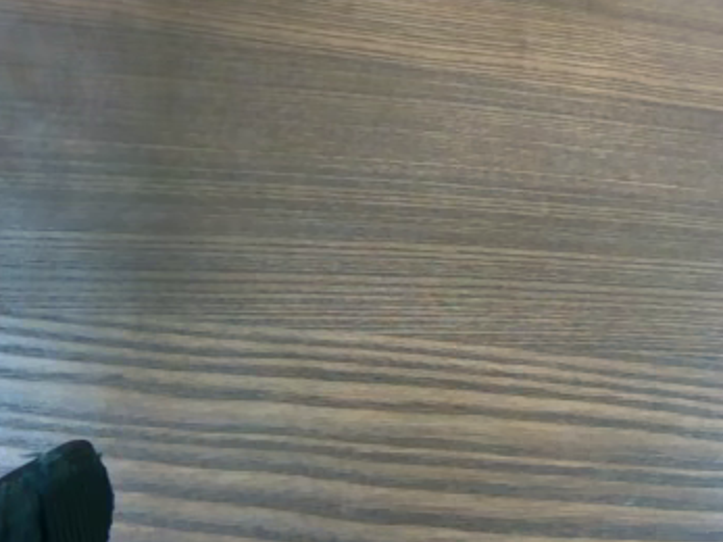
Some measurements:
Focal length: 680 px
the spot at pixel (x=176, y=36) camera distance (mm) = 266
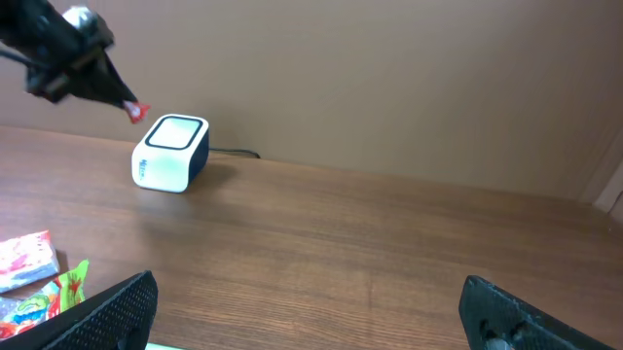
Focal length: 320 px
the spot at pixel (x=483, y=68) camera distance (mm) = 535
